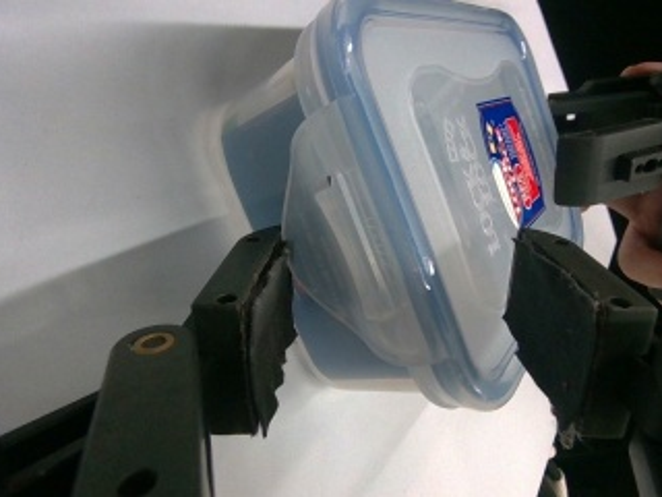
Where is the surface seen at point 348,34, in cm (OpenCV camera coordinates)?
(0.3, -3.7, 7.7)

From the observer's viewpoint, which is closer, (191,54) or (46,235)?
(46,235)

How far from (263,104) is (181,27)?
0.133 feet

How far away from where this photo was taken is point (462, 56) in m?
0.109

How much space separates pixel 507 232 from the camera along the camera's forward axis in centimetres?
10.2

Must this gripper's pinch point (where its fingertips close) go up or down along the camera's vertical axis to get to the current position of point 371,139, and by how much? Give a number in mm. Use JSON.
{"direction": "up", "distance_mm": 26}

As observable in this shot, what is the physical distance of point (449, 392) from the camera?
0.083 meters

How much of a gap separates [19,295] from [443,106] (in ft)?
0.290

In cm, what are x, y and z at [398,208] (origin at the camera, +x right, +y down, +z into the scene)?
(1.1, -0.7, 7.5)

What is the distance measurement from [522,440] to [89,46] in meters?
0.217

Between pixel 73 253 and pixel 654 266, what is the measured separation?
0.218 meters

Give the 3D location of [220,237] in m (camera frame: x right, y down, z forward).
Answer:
(-0.027, -0.003, 0.112)

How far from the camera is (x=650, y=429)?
0.053m

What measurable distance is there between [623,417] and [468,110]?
71 millimetres

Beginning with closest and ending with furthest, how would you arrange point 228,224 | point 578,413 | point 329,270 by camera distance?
point 578,413
point 329,270
point 228,224

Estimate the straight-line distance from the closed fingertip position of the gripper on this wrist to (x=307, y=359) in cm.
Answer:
3.3

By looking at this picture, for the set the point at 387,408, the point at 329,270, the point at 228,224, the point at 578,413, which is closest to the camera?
the point at 578,413

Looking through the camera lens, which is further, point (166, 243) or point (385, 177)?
point (166, 243)

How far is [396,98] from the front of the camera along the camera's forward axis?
8.2cm

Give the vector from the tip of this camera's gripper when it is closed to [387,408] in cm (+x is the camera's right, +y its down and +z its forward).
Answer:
(0.1, 4.3, 2.8)

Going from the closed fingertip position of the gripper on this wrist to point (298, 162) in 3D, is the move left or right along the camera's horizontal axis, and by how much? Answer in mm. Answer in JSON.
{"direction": "left", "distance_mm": 23}

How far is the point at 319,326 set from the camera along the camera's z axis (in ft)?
0.333

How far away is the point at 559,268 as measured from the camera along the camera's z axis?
0.070 m

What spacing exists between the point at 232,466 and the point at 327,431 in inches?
1.17

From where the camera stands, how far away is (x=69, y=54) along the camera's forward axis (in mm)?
97

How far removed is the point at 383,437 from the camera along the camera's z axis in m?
0.136

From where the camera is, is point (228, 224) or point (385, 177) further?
point (228, 224)
